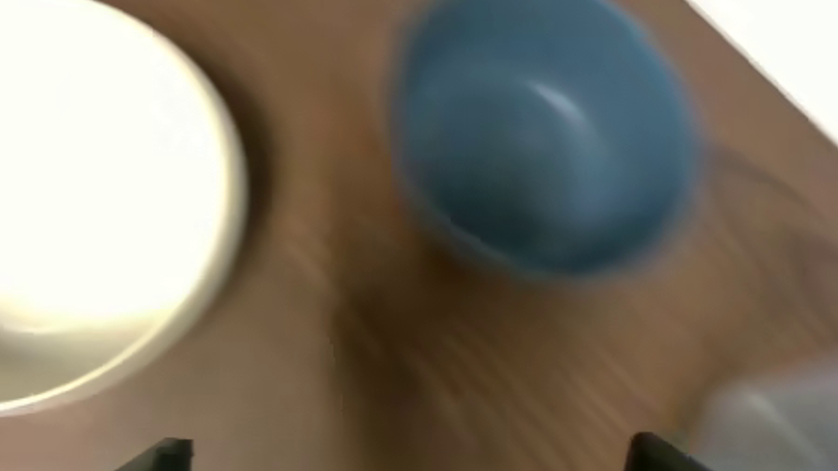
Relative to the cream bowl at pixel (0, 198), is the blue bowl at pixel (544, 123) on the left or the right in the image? right
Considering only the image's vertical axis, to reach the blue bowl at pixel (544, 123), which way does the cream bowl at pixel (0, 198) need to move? up
